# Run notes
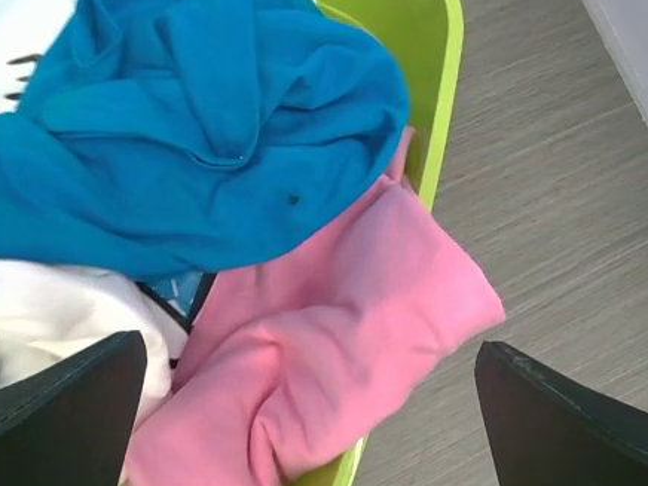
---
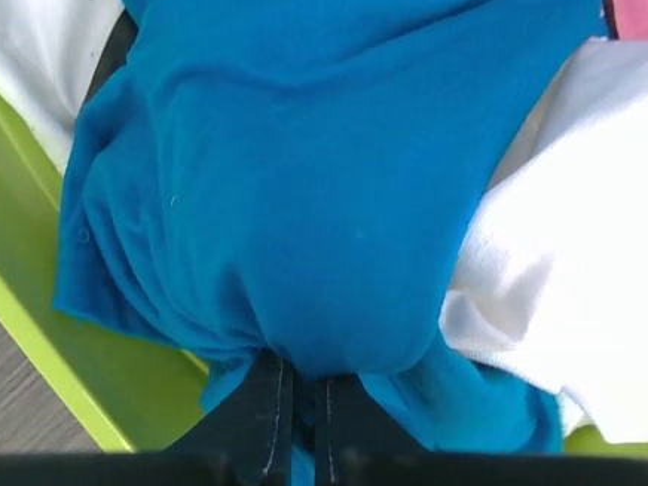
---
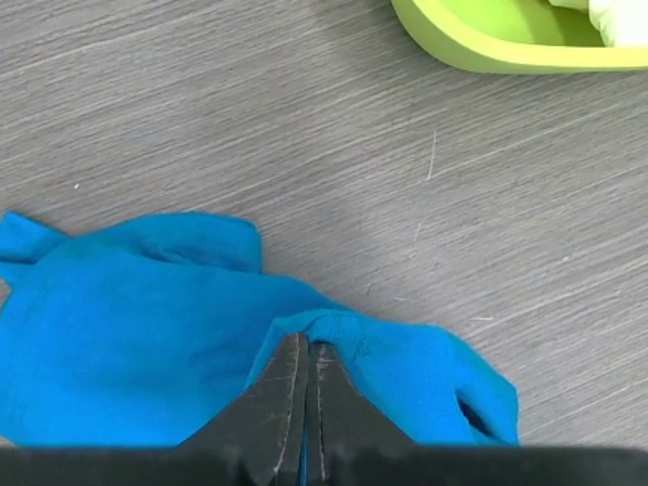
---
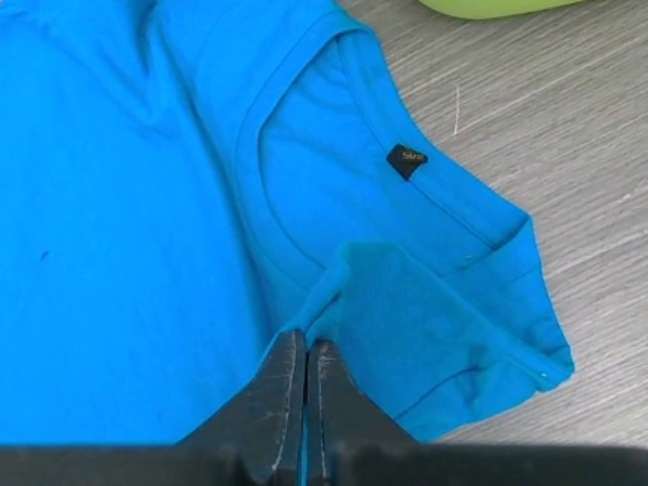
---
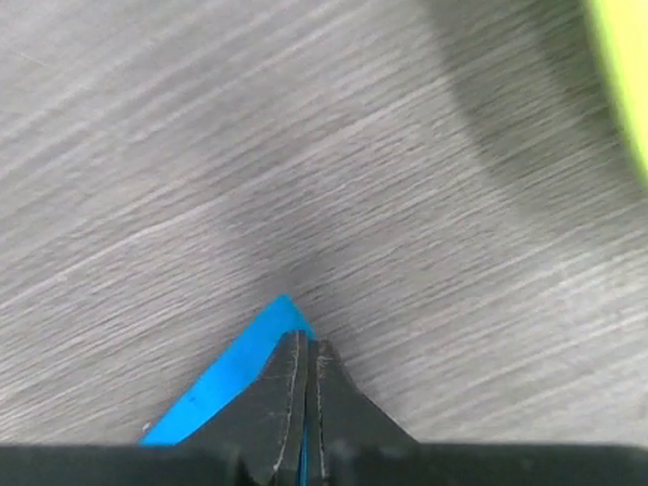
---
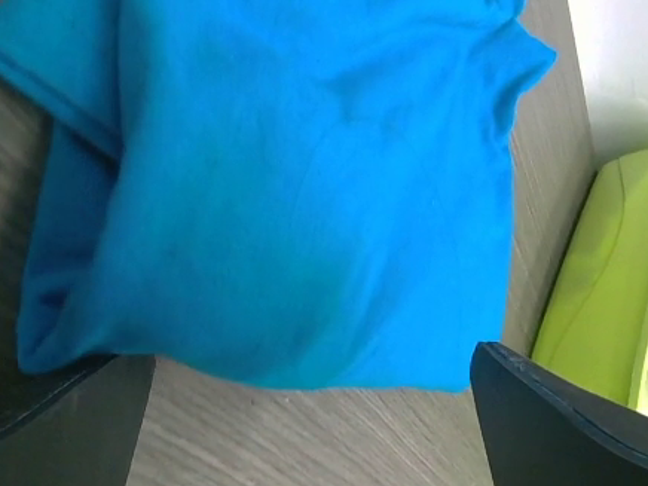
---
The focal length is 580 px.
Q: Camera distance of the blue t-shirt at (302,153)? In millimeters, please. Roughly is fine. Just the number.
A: 149
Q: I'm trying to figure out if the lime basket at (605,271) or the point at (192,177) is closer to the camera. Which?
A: point at (192,177)
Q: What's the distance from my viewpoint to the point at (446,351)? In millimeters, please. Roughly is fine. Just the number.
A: 229
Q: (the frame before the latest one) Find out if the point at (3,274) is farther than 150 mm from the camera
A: yes
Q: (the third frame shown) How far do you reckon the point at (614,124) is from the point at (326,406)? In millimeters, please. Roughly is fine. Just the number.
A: 311
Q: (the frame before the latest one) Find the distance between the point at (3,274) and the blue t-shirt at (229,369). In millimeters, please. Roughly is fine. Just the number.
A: 97
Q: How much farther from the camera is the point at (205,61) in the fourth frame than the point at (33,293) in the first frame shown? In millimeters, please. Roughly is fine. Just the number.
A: 141
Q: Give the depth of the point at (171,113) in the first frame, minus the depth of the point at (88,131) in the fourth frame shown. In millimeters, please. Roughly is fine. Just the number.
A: -72
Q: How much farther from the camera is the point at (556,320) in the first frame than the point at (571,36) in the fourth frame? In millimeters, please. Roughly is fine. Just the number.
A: 49
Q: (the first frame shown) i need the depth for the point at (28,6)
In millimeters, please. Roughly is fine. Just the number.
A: 318
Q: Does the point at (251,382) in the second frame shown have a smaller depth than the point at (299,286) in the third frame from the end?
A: yes
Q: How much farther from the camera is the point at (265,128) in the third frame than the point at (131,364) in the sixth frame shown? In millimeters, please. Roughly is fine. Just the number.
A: 183
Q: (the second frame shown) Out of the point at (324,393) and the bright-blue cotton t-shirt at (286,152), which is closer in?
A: point at (324,393)
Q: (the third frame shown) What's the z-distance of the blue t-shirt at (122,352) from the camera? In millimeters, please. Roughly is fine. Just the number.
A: 271
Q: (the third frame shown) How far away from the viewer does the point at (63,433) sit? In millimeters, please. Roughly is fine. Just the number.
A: 263
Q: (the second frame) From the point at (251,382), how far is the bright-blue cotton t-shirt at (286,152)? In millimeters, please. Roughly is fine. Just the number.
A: 50
